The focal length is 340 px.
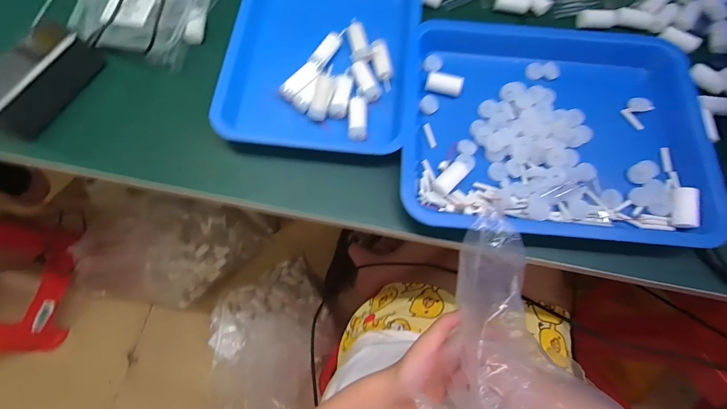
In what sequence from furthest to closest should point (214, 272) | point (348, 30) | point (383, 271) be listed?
point (214, 272), point (383, 271), point (348, 30)

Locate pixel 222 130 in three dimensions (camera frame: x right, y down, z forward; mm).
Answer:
(-156, -82, 381)

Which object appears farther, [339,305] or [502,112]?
[339,305]

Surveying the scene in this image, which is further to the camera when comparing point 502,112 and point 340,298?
point 340,298

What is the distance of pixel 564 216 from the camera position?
360 millimetres

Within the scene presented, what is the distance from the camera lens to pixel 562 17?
1.528 feet

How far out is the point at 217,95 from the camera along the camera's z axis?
1.273ft

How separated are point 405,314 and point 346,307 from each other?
575 mm

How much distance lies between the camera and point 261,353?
2.848ft

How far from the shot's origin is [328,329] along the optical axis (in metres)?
0.978

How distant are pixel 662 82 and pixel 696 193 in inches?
6.33

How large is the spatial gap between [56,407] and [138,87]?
1.137 metres

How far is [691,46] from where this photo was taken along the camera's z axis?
0.435 m

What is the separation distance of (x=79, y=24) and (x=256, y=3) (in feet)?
0.752

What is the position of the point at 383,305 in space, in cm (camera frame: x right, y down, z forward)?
(3.4, 16.8, 57.7)

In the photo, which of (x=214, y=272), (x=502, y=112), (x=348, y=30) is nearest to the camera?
(x=502, y=112)

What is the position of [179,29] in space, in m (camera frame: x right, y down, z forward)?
(-0.228, -0.217, 0.427)

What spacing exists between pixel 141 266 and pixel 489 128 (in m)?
1.015

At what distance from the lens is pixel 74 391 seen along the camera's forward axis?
3.416 feet

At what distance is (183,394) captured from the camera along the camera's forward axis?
43.69 inches

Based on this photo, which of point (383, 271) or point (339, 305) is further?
point (339, 305)

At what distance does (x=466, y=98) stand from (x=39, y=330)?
1.242 m

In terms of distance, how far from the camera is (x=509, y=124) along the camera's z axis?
1.298 feet
